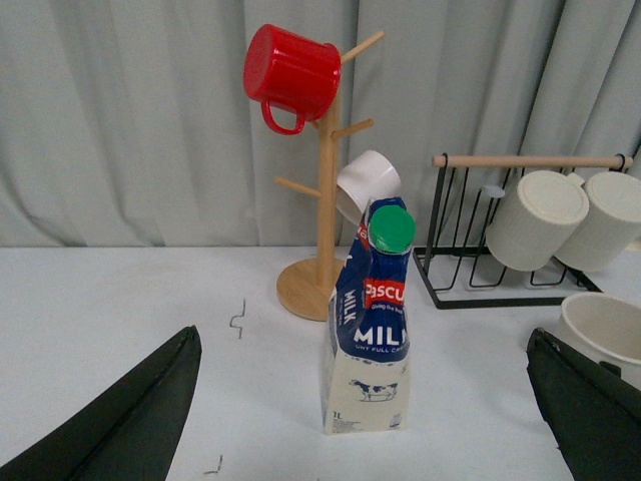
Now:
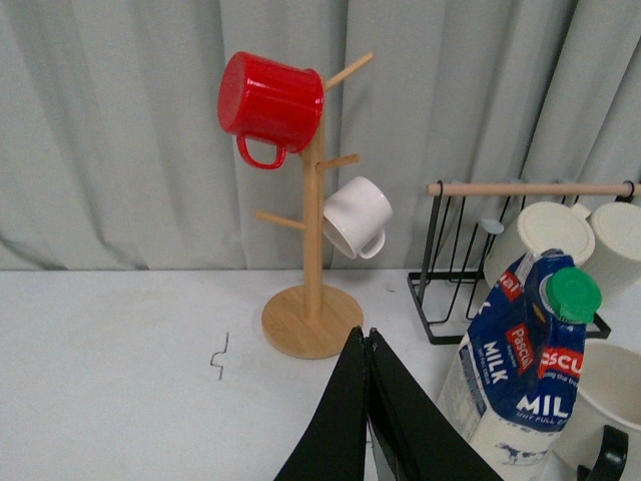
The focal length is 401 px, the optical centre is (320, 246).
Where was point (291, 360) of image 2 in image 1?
[306, 322]
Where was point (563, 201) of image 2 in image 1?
[560, 171]
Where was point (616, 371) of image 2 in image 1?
[610, 322]
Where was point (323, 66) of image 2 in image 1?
[337, 44]
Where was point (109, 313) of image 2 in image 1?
[130, 283]
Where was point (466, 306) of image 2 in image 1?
[469, 275]
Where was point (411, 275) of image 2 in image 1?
[416, 249]
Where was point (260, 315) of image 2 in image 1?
[275, 283]
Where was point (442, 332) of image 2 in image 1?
[447, 297]
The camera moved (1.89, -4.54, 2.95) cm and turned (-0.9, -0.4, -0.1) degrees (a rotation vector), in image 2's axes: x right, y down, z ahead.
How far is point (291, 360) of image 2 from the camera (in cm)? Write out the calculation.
Same point in image 1: (306, 322)
Lens distortion: small
Without the rotation = (306, 322) rotated by (0.9, 0.4, 0.1) degrees = (309, 315)
Parallax in y = 315 - 360 = -45 px
Pixels from centre = 315 - 246 = 69 px
Depth = (focal length × move down - pixels from centre × move ahead) / parallax = (401 × (-4.54) - 69 × 2.95) / (-45) = (-1820.54 - 203.55) / (-45) = -2024.09 / (-45) = 45.0 cm
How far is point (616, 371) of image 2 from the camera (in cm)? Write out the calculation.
Same point in image 1: (610, 322)
Lens distortion: small
Without the rotation = (610, 322) rotated by (0.9, 0.4, 0.1) degrees = (613, 316)
Parallax in y = 316 - 371 = -55 px
Pixels from centre = 316 - 246 = 70 px
Depth = (focal length × move down - pixels from centre × move ahead) / parallax = (401 × (-4.54) - 70 × 2.95) / (-55) = (-1820.54 - 206.5) / (-55) = -2027.04 / (-55) = 36.9 cm
